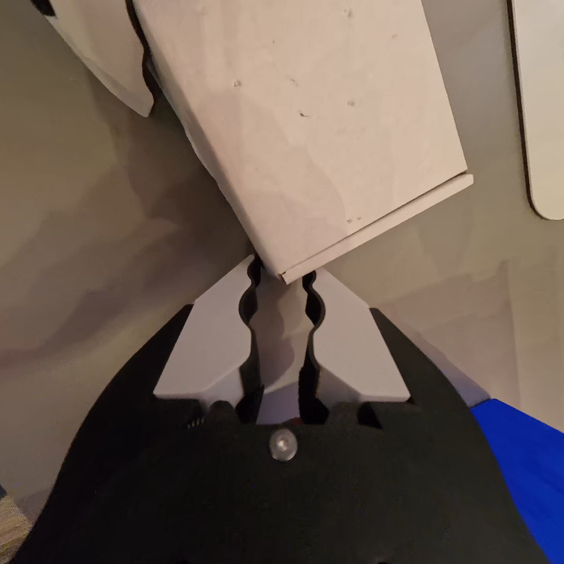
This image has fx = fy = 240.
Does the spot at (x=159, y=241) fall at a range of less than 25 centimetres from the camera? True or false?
True
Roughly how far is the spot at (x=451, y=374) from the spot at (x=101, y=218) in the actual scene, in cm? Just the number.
28.0
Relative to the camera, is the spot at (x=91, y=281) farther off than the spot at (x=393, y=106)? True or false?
True
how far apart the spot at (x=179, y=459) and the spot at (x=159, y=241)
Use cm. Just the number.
12.4
